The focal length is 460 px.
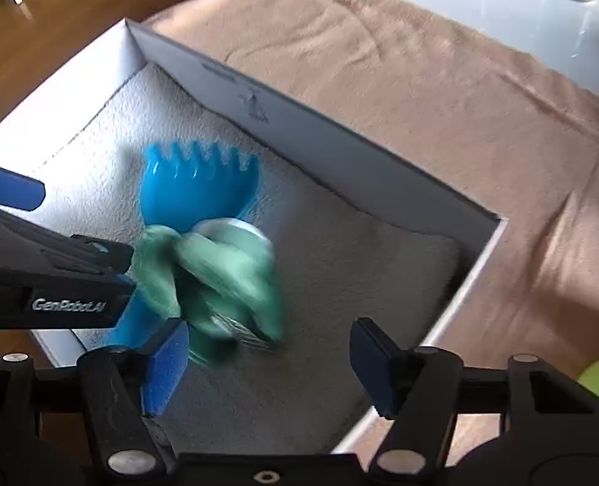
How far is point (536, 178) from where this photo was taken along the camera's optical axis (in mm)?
335

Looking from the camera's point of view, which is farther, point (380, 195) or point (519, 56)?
point (519, 56)

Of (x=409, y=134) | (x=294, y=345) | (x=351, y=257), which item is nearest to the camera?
(x=294, y=345)

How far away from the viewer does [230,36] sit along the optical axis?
1.526 feet

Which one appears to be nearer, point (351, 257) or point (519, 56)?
point (351, 257)

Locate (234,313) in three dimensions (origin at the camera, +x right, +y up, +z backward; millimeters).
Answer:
(-33, -36, -226)

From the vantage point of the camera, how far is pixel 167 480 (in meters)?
0.05

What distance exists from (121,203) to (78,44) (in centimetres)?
95.9

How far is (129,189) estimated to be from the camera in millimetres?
343

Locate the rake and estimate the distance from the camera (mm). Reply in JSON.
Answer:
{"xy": [198, 184], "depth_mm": 318}

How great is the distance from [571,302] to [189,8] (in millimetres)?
513

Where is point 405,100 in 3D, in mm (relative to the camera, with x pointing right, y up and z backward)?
(97, 127, -389)

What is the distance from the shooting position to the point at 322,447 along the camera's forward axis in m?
0.21

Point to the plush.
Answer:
(216, 276)

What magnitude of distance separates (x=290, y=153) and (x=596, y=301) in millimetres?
250

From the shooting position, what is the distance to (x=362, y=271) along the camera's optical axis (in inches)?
10.97

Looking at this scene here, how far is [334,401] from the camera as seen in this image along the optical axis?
226 millimetres

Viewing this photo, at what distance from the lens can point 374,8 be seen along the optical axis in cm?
45.9

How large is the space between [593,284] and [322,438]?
230 millimetres
